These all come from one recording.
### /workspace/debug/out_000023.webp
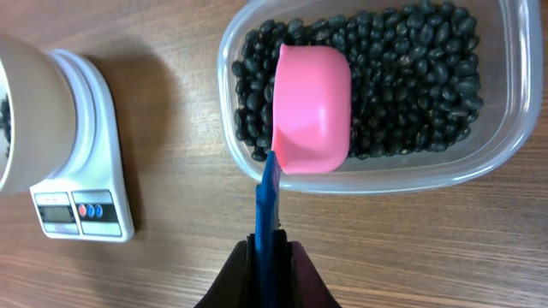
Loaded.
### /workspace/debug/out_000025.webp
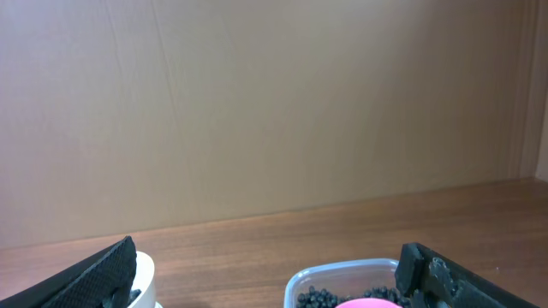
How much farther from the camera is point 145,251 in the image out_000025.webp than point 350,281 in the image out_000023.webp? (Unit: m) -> 0.367 meters
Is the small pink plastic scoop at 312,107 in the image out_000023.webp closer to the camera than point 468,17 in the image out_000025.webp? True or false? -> True
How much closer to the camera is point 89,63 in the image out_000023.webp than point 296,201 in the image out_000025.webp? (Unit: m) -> 0.363 meters
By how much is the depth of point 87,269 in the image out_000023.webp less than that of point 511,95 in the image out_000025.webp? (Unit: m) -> 0.212 meters
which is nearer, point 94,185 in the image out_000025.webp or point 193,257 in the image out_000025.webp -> Point 193,257 in the image out_000025.webp
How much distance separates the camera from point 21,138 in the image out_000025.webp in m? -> 0.634 meters
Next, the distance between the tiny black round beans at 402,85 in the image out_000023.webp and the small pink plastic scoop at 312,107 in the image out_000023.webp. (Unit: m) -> 0.082 meters
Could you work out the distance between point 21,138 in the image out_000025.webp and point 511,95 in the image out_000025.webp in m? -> 1.080 meters
